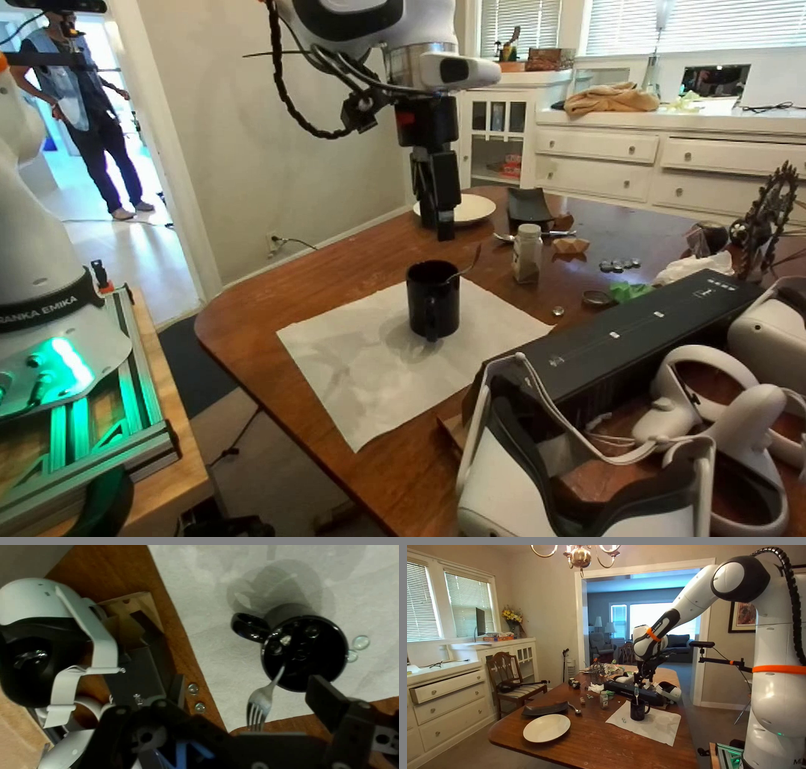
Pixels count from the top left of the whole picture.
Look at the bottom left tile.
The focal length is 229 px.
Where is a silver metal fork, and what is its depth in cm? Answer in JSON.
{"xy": [262, 699], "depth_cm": 22.4}
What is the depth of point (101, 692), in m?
0.413
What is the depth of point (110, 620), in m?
0.336
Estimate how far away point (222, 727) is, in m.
0.389
